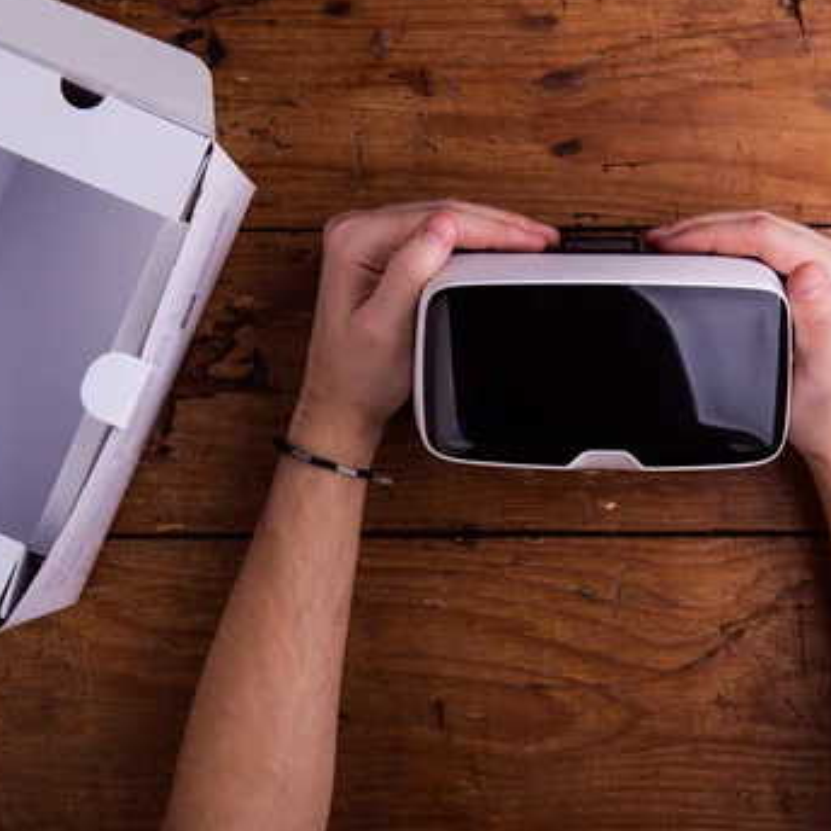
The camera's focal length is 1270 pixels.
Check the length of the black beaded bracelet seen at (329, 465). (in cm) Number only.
6.8

